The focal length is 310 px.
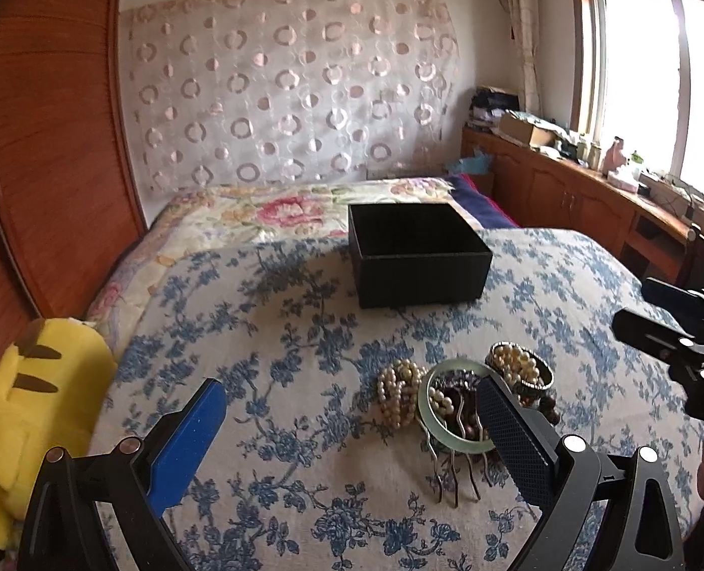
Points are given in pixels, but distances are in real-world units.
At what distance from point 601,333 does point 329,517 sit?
31.5 centimetres

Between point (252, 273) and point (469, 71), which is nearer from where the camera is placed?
point (252, 273)

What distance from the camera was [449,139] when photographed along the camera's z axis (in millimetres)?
2057

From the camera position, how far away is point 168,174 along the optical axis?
5.914 feet

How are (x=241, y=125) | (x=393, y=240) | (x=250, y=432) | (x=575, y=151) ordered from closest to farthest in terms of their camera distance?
(x=250, y=432), (x=393, y=240), (x=575, y=151), (x=241, y=125)

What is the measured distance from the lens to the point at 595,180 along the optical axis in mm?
1045

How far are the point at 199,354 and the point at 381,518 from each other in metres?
0.198

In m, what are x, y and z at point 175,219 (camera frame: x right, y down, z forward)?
(-0.700, -0.265, 1.069)

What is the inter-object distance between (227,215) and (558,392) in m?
1.239

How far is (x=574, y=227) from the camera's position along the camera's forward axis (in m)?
1.239

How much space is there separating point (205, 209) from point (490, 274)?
46.28 inches

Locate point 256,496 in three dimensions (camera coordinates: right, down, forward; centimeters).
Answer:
(-5.8, 12.8, 15.0)

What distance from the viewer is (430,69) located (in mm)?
1722

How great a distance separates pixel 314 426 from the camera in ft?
0.636

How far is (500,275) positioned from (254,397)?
0.969ft

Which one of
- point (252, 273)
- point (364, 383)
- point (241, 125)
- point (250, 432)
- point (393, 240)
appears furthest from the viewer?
point (241, 125)

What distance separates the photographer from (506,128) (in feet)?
5.352

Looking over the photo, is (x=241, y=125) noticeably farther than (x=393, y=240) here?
Yes

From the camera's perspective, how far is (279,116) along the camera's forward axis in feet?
5.845

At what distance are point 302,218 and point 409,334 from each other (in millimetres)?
957

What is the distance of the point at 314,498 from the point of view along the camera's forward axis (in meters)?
0.152

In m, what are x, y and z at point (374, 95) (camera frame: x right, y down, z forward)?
(0.155, -1.289, 1.812)

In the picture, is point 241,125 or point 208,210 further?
point 241,125
